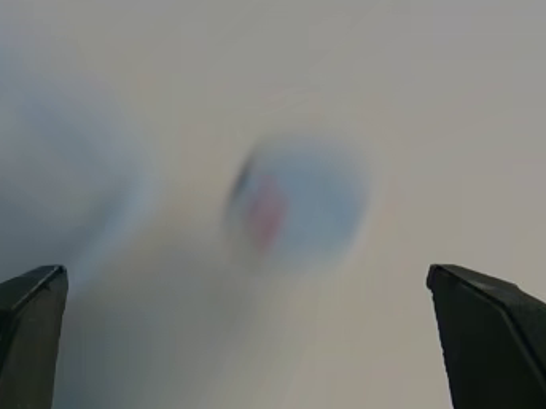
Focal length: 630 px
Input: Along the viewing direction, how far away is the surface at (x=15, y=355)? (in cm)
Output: 9.0 cm, roughly.
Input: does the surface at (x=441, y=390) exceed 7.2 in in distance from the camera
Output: yes
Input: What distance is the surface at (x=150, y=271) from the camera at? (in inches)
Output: Estimated at 9.9 in.
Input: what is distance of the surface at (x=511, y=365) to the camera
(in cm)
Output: It's roughly 9.8 cm from the lens.
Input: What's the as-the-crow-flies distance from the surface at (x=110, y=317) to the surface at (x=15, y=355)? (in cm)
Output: Approximately 15.5 cm.
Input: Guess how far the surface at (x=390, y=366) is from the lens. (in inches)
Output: Estimated at 9.8 in.
